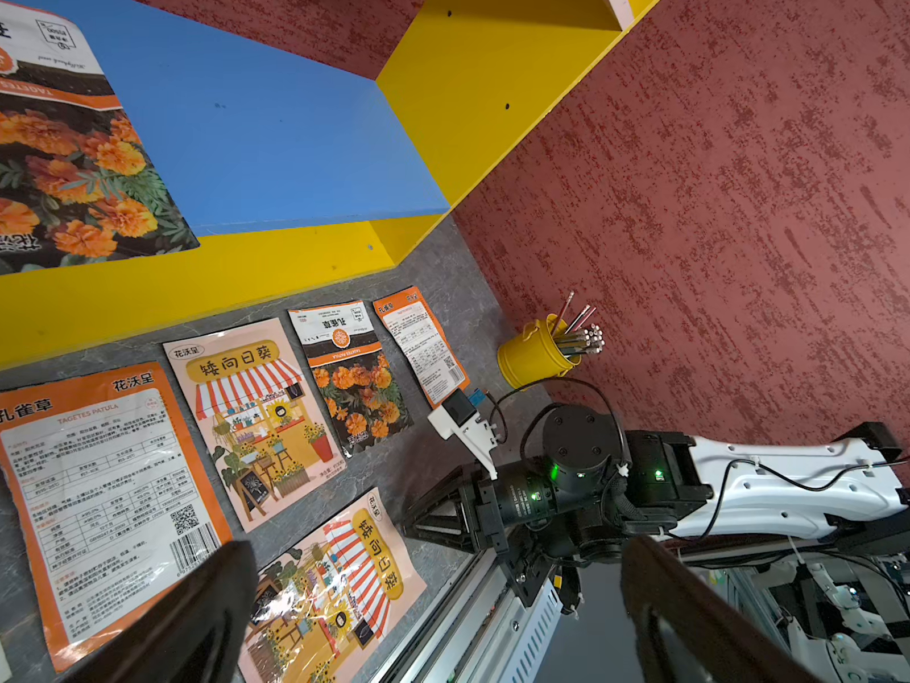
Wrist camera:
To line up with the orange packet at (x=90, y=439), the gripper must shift left.
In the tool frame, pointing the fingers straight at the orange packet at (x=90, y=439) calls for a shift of 256 mm left and 102 mm down.
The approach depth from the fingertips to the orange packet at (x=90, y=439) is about 159 mm.
